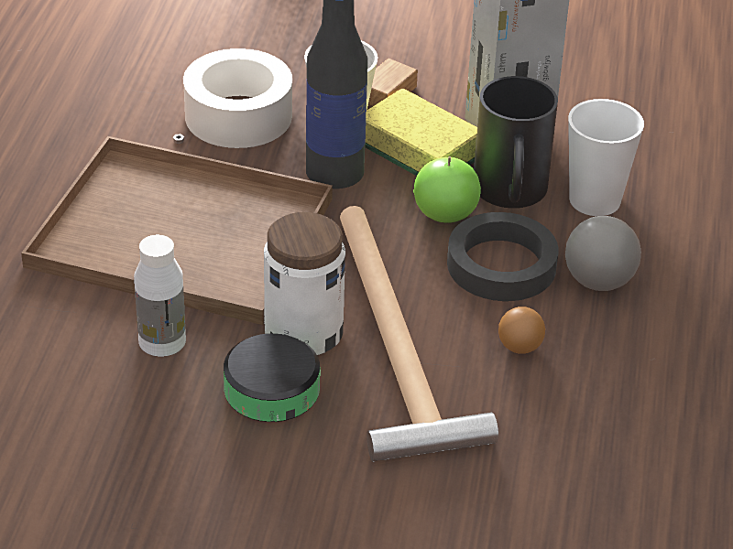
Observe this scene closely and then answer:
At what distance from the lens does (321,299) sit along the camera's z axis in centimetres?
161.0

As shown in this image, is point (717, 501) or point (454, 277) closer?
point (717, 501)

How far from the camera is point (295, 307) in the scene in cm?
161.3

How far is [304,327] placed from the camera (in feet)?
5.34

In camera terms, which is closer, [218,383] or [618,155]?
[218,383]

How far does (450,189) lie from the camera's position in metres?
1.77

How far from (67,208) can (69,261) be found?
0.08 m

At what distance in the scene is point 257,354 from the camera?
160.8 centimetres

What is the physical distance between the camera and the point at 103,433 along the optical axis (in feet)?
5.18

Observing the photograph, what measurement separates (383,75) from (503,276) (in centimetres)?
34.9

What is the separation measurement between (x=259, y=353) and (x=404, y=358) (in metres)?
0.13

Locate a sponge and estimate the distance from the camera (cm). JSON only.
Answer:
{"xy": [417, 132], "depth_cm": 186.8}

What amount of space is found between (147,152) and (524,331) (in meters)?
0.47

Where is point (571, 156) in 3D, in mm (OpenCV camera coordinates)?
(202, -117, 1799)

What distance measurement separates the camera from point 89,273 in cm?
171.9

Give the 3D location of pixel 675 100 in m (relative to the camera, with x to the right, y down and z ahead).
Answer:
(0.338, -0.191, 1.987)

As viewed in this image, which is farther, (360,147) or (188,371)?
(360,147)

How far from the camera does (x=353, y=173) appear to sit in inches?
72.64
